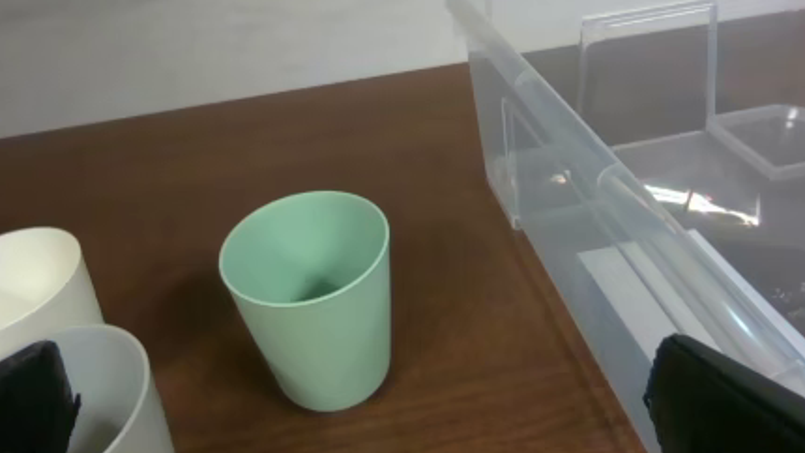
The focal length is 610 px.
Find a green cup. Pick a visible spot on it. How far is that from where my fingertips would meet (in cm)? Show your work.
Where the fingertips would meet: at (359, 372), depth ≈ 9.5 cm
Green cup: at (304, 255), depth ≈ 31.6 cm
Ahead = object depth - fingertip depth = 31.6 - 9.5 = 22.1 cm
Right of the fingertips ≈ -3.1 cm
Down from the fingertips ≈ 1.7 cm
Total distance = √(ahead² + right² + down²) = √(22.1² + (-3.1)² + 1.7²) = 22.4 cm
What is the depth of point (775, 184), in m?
0.39
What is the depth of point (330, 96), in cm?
61.3
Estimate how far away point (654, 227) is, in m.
0.17
